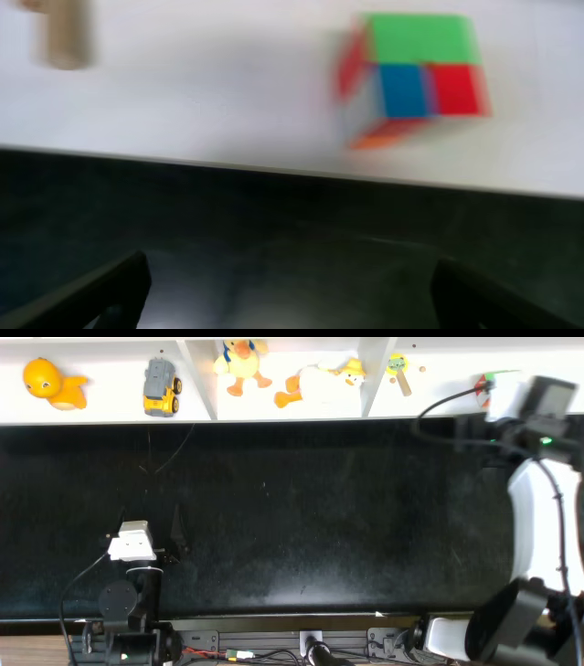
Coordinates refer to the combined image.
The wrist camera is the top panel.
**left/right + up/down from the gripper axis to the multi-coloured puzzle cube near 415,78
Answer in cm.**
5cm to the right and 5cm up, roughly.

